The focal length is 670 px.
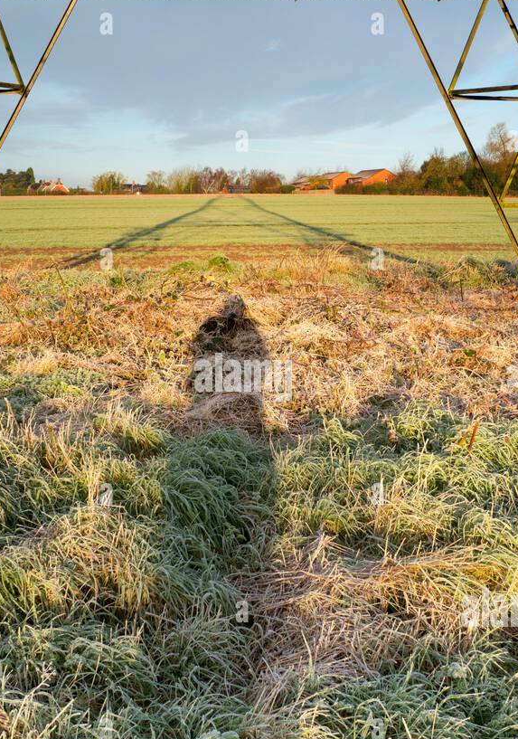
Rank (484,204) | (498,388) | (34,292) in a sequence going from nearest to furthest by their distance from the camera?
1. (498,388)
2. (34,292)
3. (484,204)

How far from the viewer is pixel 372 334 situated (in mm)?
8334

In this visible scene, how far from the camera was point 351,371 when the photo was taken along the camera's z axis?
273 inches

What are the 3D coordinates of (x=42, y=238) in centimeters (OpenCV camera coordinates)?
(-788, -471, 2444)

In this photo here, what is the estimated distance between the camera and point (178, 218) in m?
34.4

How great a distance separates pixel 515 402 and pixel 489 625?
11.3 ft

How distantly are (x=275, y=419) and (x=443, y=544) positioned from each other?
2.13 metres

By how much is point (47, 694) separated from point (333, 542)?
1.83 metres

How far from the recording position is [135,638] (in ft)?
9.07

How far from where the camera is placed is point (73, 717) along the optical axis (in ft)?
7.68

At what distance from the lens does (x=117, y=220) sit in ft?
112

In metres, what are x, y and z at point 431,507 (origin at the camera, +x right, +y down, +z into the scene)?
(1.00, 0.81, 3.84)

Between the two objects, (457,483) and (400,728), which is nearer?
(400,728)

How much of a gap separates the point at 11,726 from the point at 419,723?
4.71 feet

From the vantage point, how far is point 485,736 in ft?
7.71

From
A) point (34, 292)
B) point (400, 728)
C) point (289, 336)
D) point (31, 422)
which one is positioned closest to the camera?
point (400, 728)

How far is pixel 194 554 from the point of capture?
3685 millimetres

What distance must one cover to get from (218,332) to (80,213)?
33.4 m

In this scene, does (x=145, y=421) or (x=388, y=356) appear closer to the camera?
(x=145, y=421)

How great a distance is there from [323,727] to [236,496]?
82.2 inches

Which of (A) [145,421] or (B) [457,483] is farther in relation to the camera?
(A) [145,421]

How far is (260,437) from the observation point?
5.26 metres

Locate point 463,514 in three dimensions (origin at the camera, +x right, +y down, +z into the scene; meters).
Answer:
(1.19, 0.85, 3.87)
